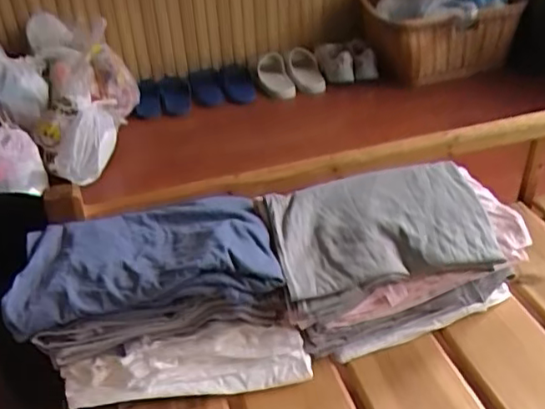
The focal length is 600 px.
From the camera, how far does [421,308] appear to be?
70.5 centimetres

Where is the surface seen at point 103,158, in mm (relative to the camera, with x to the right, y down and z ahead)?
(-505, -138, 1803)

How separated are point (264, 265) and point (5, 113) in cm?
130.9

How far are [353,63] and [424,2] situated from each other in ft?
1.269

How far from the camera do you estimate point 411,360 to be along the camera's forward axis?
2.258 feet

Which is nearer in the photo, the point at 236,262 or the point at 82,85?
the point at 236,262

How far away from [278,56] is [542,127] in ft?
5.307

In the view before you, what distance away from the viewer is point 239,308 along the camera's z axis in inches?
24.98

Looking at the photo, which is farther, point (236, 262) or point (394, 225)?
point (394, 225)

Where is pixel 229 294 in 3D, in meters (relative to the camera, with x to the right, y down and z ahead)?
(-0.044, 0.092, 0.616)

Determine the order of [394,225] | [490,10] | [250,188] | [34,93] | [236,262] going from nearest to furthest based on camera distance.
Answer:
[236,262] → [394,225] → [250,188] → [34,93] → [490,10]

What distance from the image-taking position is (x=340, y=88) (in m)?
2.186

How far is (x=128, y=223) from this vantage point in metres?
0.700

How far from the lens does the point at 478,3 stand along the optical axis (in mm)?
2265

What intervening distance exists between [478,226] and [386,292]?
0.132 meters

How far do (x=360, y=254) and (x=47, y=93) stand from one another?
1.384 metres

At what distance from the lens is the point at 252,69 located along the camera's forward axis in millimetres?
2283

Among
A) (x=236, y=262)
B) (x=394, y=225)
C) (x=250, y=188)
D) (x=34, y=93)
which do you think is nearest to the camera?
(x=236, y=262)

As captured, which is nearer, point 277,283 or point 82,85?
point 277,283

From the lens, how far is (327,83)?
217.4cm

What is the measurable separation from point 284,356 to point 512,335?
281 mm

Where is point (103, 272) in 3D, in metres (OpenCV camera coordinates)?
(-0.175, 0.070, 0.625)

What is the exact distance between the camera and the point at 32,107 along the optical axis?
1742 mm
